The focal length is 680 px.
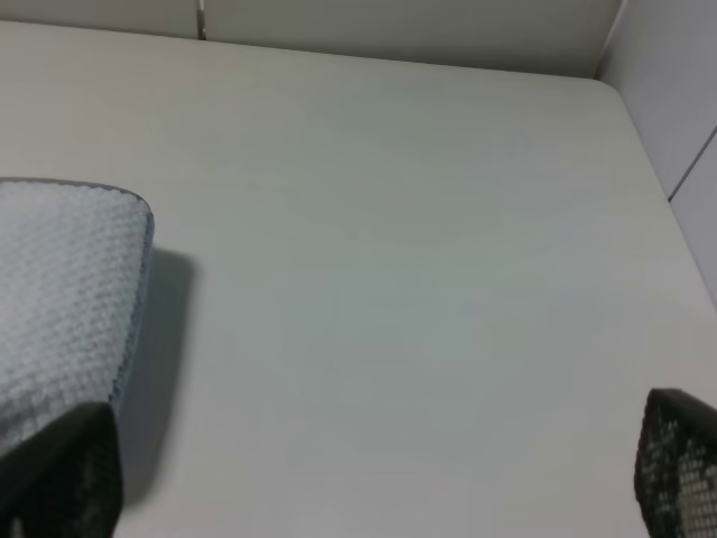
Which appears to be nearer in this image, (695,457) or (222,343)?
(695,457)

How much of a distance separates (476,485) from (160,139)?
14.10 inches

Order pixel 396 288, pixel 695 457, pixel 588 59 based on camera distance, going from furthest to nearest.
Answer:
pixel 588 59, pixel 396 288, pixel 695 457

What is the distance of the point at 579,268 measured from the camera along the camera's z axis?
0.52 meters

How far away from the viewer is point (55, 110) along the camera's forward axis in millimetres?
556

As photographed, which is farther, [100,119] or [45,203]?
[100,119]

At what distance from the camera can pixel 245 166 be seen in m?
0.54

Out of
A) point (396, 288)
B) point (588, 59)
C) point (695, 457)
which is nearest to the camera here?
point (695, 457)

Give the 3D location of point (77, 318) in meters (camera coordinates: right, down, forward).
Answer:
(-0.151, 0.026, 0.366)

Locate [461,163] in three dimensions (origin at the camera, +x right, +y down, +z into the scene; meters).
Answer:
(0.085, -0.091, 0.583)

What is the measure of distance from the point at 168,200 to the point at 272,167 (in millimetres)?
87

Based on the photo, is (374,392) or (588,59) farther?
(588,59)

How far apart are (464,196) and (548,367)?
0.538ft

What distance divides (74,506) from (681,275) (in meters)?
0.52

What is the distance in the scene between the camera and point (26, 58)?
1.945ft

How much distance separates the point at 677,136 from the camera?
1.916 ft

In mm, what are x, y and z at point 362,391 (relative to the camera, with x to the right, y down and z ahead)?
(1, 77, 428)

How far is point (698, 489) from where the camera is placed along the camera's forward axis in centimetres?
9.6

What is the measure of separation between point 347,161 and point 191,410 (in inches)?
9.91

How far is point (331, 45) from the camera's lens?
676 mm

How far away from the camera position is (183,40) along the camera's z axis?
0.64 m

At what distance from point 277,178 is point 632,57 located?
1.225 feet

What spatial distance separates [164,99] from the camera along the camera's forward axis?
22.97 inches
